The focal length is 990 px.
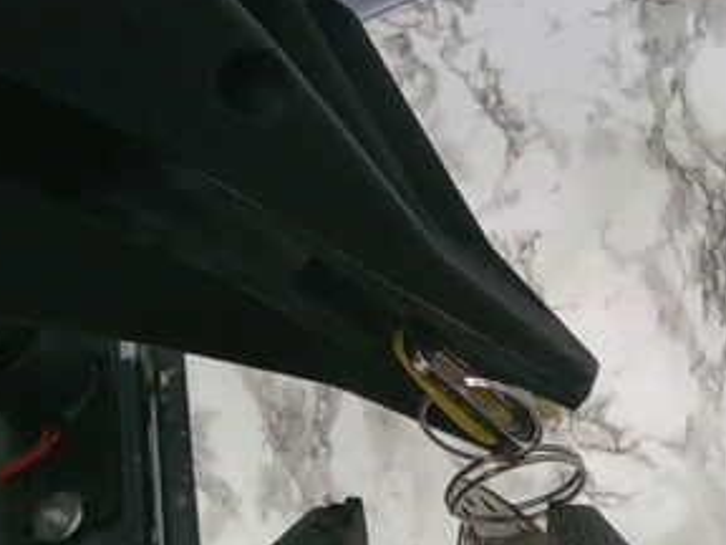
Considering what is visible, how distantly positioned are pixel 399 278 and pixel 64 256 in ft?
0.139

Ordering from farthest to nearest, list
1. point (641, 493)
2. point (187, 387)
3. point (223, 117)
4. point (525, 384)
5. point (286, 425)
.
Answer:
point (187, 387) > point (286, 425) > point (641, 493) > point (525, 384) > point (223, 117)

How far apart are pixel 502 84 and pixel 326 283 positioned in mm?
522

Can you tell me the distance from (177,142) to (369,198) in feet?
0.084

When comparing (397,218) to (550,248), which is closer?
(397,218)

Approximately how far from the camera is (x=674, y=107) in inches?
22.37

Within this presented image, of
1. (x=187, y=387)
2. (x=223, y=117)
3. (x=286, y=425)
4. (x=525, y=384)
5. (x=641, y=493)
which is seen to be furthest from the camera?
(x=187, y=387)

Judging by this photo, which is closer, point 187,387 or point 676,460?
point 676,460

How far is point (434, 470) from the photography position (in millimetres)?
488

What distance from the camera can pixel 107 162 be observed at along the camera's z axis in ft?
0.395

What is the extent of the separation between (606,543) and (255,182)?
6.0 cm

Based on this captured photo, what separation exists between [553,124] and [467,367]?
0.476m

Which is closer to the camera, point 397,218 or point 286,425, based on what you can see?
point 397,218

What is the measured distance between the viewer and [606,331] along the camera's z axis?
49.7 cm

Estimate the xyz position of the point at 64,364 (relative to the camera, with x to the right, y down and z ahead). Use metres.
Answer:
(-0.168, 0.054, 0.584)

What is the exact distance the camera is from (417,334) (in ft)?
0.461

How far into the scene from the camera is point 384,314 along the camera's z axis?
141 mm

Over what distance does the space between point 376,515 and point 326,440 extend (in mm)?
57

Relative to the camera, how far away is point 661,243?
516 millimetres

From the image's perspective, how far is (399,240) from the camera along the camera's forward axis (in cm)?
13.3

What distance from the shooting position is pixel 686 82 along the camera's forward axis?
0.577 m

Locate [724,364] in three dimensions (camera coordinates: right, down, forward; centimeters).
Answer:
(17.4, 4.3, 45.9)

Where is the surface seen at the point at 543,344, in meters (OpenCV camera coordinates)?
(0.028, 0.011, 0.150)
